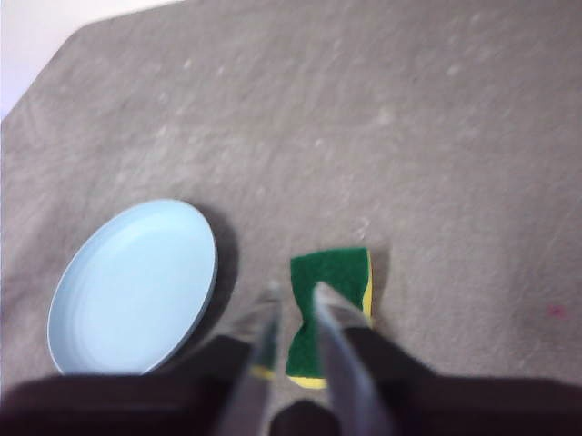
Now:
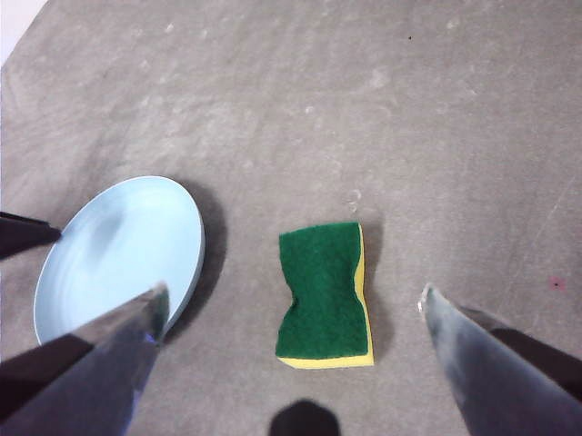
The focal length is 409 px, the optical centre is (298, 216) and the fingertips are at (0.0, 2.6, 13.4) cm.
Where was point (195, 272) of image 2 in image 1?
[208, 292]
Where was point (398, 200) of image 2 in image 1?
[404, 228]
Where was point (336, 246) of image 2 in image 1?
[345, 270]
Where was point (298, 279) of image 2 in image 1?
[308, 301]
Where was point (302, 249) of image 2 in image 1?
[312, 272]
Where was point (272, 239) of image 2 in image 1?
[282, 262]
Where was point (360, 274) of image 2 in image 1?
[368, 298]
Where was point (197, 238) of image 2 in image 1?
[211, 260]
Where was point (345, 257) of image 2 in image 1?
[354, 281]
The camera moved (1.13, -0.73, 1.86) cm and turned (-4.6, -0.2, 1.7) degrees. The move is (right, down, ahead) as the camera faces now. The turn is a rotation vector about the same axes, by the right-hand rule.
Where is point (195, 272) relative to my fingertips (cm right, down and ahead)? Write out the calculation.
Same point in image 1: (208, 292)
Lens distortion: small
Corrected for the turn = (208, 292) rotated by (4.6, 0.2, -1.7) degrees = (212, 261)
Shift in x = 212 - 195 = 17 px
Pixels from centre = 212 - 298 = -86 px
Depth = (focal length · move right - pixels from centre · move ahead) / shift = (409 · 1.13 - (-86) · 1.86) / 17 = (462.17 - (-159.96)) / 17 = 622.13 / 17 = 36.6 cm
Right of the camera ≈ -9.1 cm
Down from the camera ≈ 4.9 cm
Offset = (right, down, depth) - fingertips = (-9.1, 4.9, 36.6) - (0.0, 2.6, 13.4) = (-9.1, 2.3, 23.2) cm
Would the fingertips close on that exact spot? no
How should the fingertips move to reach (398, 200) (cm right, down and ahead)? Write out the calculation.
Same point in image 1: (404, 228)
Lens distortion: small
Corrected for the turn = (404, 228) rotated by (4.6, 0.2, -1.7) degrees = (405, 192)
Shift in y = 192 - 200 = -8 px, too small to triangulate
Estimated depth ≈ 34.0 cm
Right of the camera = (x - centre x) · depth / focal length = (398 - 298) · 34.0 / 409 = 8.3 cm
Down from the camera = (y - centre y) · depth / focal length = (200 - 216) · 34.0 / 409 = -1.3 cm
Offset = (right, down, depth) - fingertips = (8.3, -1.3, 34.0) - (0.0, 2.6, 13.4) = (8.3, -3.9, 20.6) cm
Would the fingertips close on that exact spot? no
